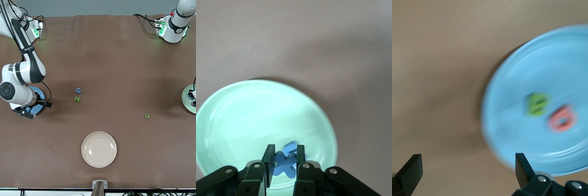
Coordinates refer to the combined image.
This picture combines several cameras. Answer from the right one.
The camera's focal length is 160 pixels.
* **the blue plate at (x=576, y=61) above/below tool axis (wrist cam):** up: 10.2 centimeters
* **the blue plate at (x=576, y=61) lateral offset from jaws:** right: 13.2 centimeters
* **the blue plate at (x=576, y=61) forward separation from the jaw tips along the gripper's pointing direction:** 4.1 centimeters
